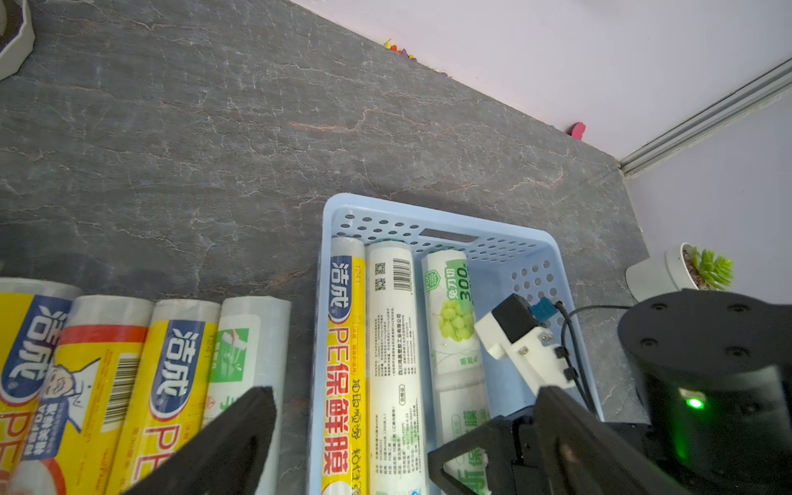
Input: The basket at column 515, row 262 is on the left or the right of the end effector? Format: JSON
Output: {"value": "right"}
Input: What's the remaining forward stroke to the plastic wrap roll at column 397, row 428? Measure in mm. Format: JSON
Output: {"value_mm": 67}
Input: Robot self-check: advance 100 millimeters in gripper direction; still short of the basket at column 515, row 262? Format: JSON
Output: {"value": true}
